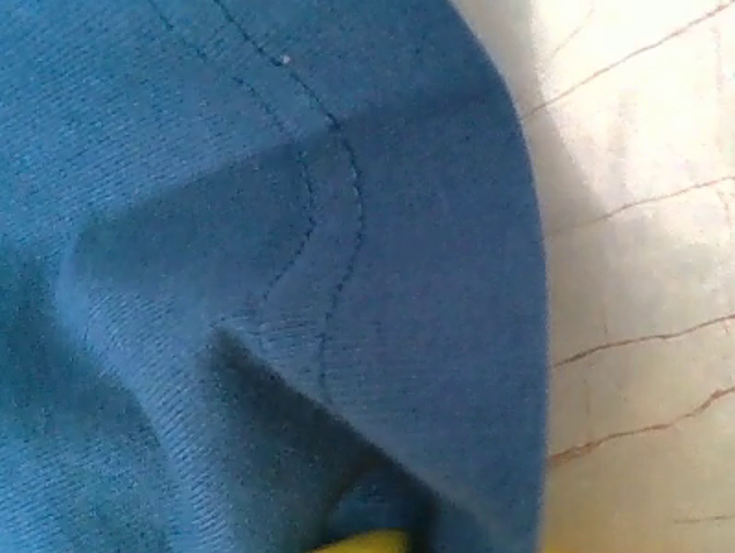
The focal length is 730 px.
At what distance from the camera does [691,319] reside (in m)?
0.070

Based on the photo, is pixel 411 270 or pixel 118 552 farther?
pixel 118 552

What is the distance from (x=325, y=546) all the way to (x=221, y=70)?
0.059 metres

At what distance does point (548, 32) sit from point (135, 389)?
0.065m

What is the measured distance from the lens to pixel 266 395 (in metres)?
0.087

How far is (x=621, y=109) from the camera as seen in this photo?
0.069 m

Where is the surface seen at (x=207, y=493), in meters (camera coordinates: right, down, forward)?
(-0.020, 0.027, 0.090)

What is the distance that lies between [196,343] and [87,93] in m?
0.035

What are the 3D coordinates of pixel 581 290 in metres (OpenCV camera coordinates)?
(0.023, 0.001, 0.076)

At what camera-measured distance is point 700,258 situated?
0.225ft

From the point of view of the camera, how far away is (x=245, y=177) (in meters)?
0.088

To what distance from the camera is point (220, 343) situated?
0.086 metres

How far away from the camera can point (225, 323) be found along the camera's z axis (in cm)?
8.5

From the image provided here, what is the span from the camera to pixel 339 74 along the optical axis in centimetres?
8.1

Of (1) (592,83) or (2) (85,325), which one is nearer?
(1) (592,83)

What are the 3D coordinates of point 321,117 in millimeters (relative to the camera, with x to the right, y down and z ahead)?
(-5, -18, 83)

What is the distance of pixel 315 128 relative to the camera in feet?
0.275

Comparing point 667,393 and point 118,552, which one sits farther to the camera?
point 118,552

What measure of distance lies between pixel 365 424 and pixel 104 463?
4.0 cm

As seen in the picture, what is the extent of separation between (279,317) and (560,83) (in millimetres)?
40

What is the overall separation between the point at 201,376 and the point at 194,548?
0.082 ft
